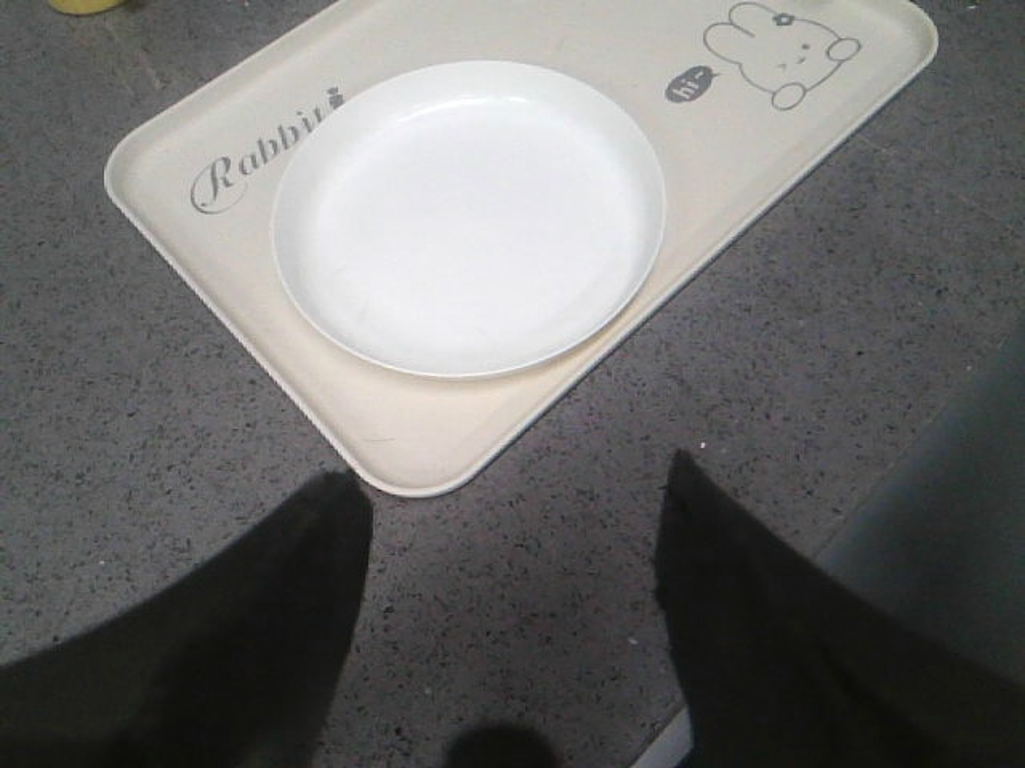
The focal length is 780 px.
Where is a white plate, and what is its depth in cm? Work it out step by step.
Position in the image: (471, 215)
Edge pixels: (273, 219), (663, 219)
Size in pixels = 663 - 273 = 390 px
Real size ≈ 18.3 cm
Depth = focal length · real size / size in pixels = 780 · 18.3 / 390 = 36.6 cm
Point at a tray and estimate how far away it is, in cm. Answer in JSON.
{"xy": [742, 92], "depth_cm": 41.5}
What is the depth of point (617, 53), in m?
0.435
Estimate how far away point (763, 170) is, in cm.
38.9
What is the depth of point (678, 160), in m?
0.396
